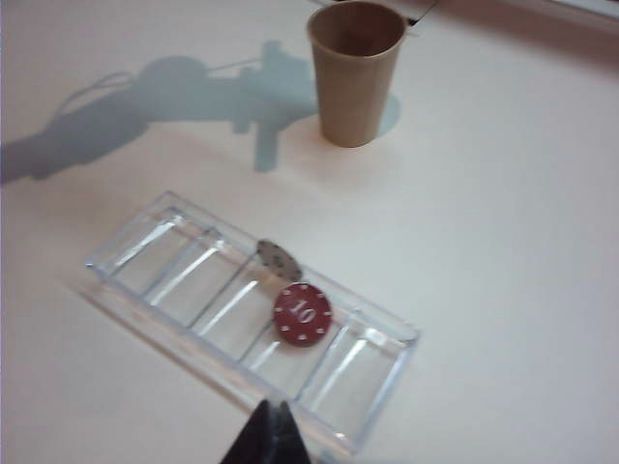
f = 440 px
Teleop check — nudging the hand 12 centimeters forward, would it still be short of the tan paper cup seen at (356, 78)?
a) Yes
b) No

a) Yes

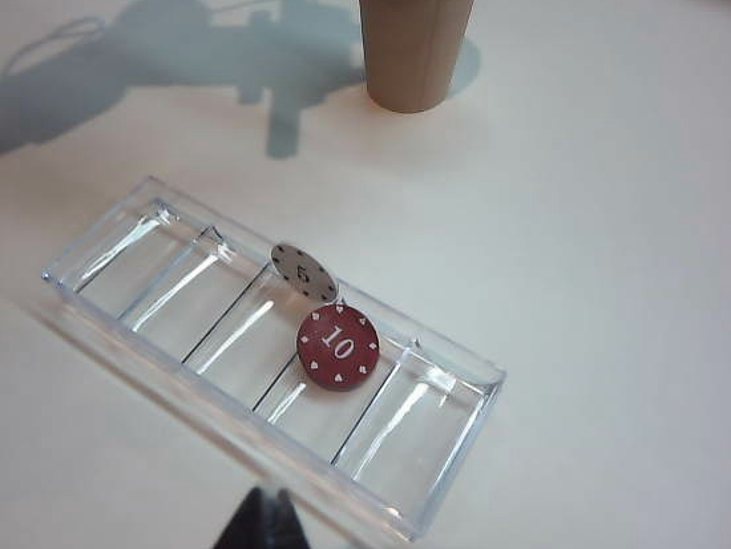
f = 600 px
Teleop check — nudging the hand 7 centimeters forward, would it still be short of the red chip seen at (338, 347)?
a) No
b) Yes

b) Yes

